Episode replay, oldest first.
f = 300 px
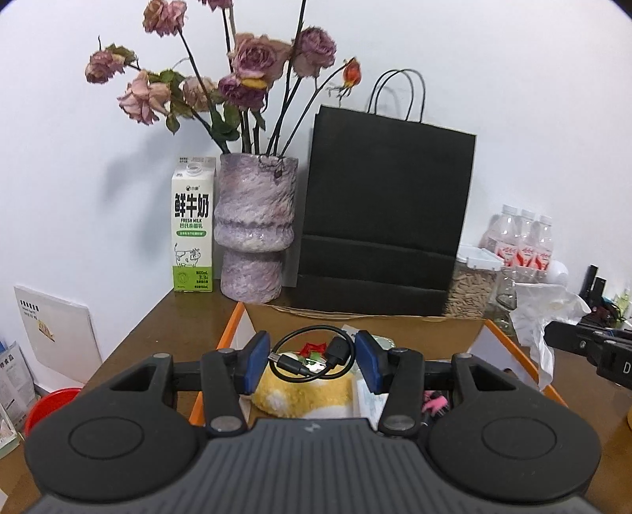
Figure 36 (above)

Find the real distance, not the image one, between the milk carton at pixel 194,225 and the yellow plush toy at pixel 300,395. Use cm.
34.5
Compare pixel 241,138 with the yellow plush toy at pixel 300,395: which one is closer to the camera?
yellow plush toy at pixel 300,395
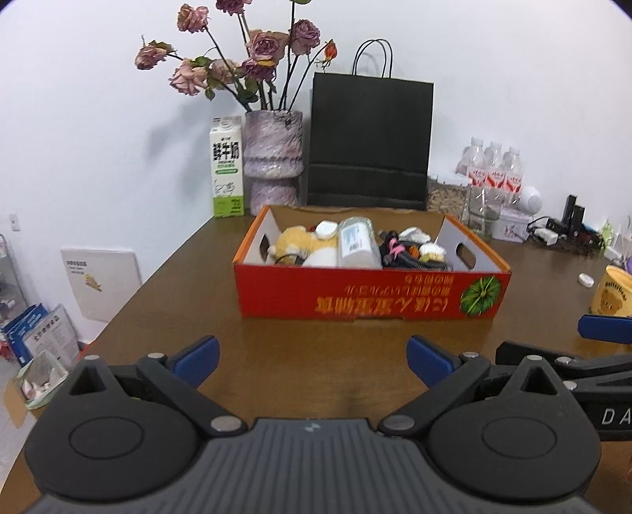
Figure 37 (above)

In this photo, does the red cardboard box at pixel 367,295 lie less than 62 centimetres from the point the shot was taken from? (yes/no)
yes
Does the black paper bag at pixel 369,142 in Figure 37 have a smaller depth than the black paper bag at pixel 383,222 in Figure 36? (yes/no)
no
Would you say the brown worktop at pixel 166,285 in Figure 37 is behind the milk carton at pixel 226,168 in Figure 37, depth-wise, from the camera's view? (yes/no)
no
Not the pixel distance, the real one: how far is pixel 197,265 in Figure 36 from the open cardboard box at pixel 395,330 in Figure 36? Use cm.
34.2
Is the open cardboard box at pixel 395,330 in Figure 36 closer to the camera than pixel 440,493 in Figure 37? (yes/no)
no
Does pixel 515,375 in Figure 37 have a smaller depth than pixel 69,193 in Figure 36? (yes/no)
yes
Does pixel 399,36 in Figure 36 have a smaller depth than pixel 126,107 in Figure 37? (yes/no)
yes
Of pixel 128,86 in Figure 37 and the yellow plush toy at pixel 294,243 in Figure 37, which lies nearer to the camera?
yellow plush toy at pixel 294,243 in Figure 37
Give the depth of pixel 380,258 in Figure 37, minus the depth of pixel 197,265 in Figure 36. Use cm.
-8.7
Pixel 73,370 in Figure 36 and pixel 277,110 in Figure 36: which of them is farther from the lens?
pixel 73,370 in Figure 36
